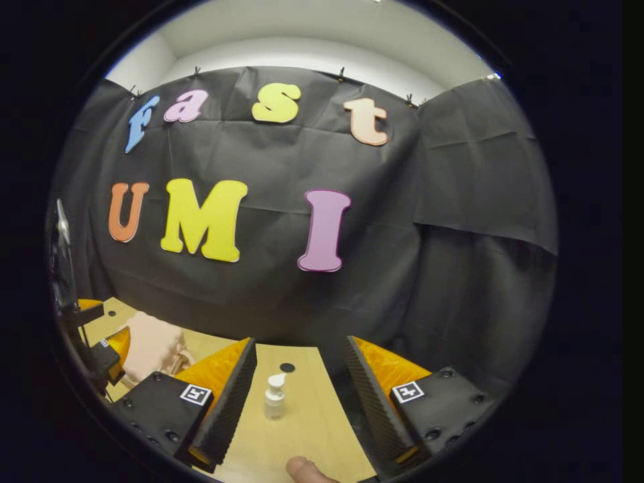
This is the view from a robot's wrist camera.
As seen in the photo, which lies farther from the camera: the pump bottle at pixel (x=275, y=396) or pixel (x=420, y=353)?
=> Pixel (x=420, y=353).
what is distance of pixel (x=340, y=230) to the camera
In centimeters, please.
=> 73.7 cm.
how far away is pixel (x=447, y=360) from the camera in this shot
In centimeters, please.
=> 62.1 cm.
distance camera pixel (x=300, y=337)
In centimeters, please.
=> 76.7 cm.
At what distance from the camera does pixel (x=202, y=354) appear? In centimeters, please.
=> 56.3 cm.
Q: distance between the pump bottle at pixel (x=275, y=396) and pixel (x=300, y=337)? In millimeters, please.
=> 430 mm.
